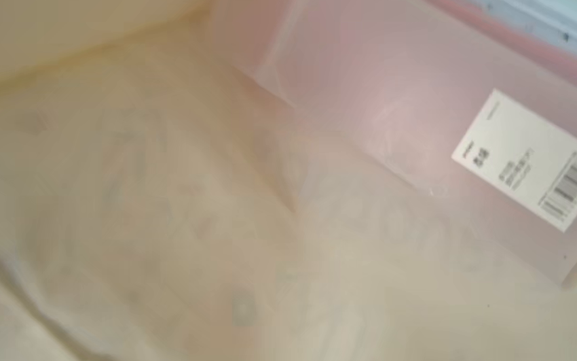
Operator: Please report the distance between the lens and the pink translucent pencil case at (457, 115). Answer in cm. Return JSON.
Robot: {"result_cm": 18.6}
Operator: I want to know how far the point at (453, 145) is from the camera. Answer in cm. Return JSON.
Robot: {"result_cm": 18.8}
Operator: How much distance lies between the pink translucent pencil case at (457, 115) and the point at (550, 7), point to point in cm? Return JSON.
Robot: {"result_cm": 6.1}
